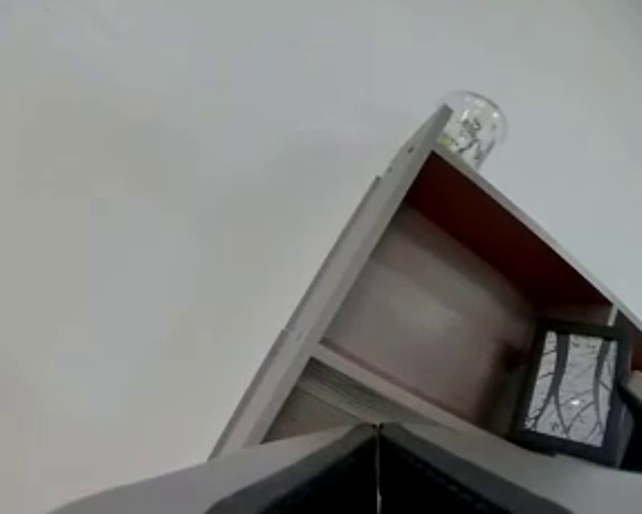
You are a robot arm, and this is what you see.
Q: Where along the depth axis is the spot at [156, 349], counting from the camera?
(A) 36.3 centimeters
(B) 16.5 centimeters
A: (A) 36.3 centimeters
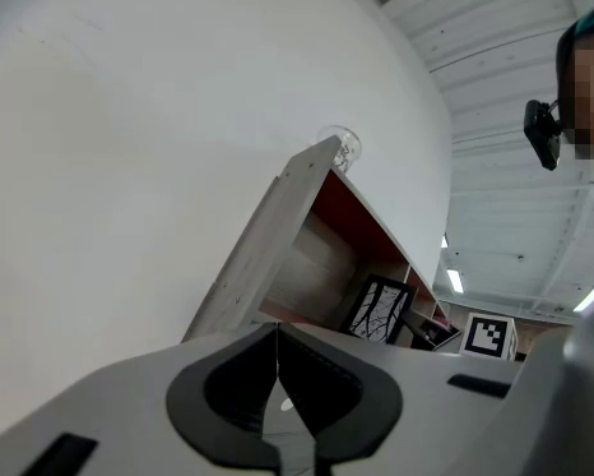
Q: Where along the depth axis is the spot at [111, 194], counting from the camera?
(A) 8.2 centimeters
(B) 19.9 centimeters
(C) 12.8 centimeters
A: (B) 19.9 centimeters
